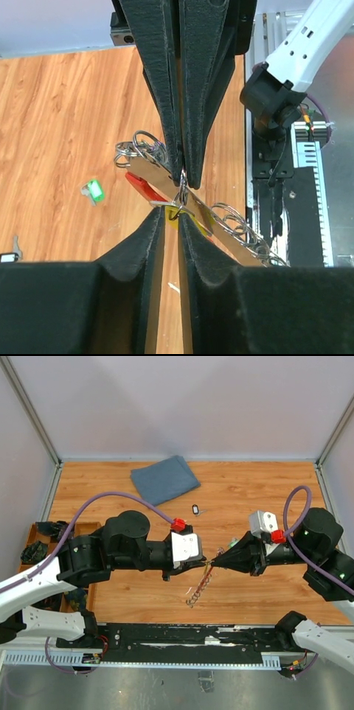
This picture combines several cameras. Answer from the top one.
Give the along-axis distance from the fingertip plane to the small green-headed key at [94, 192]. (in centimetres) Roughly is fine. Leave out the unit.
26
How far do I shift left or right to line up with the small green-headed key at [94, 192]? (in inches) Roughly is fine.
left: 6
